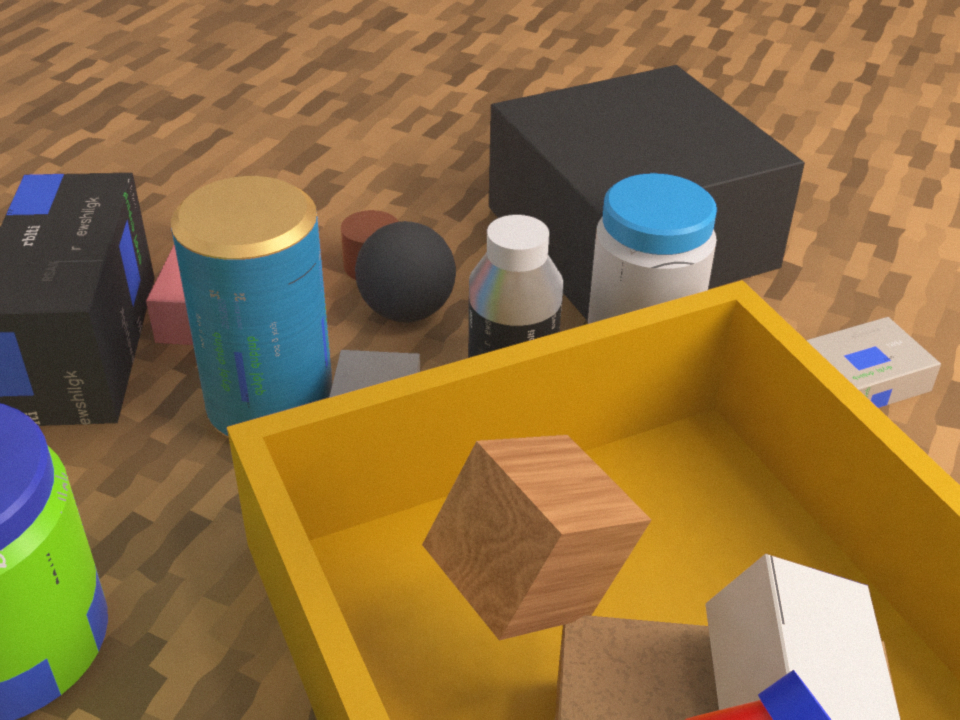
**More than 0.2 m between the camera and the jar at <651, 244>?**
yep

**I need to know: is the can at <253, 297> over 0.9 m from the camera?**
nope

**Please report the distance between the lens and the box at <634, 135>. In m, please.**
0.676 m

